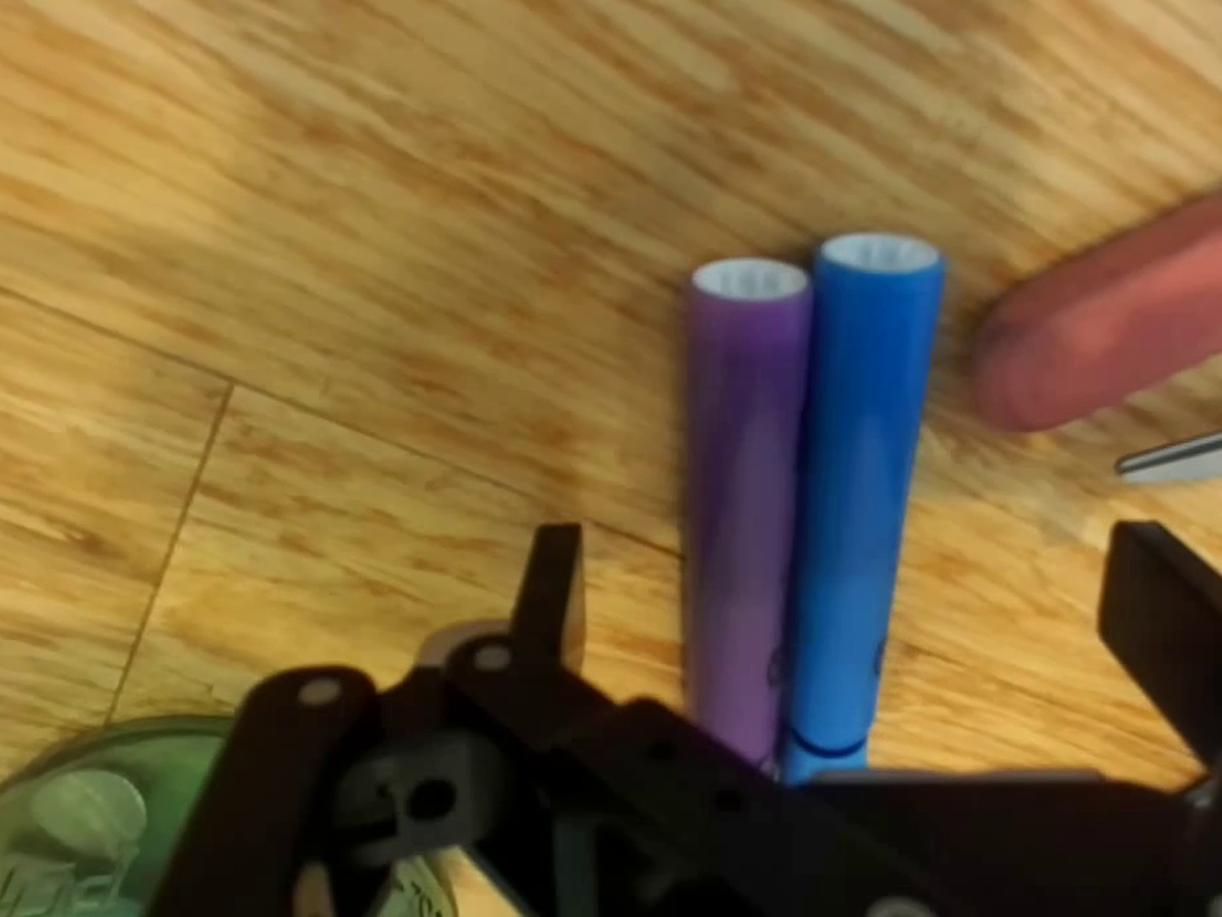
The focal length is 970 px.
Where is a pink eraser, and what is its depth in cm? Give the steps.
Pixel: (1150, 298)
Edge pixels: (1111, 237), (1177, 374)
Size in the image = √((1177 − 1111)² + (374 − 237)²) = 152 px
Real size ≈ 2.2 cm
Depth = focal length × real size / size in the image = 970 × 2.2 / 152 = 14.0 cm
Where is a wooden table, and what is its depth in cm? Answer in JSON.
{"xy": [142, 128], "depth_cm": 12.7}
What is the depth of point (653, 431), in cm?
15.5
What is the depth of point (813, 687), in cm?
16.1
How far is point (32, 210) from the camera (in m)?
0.130
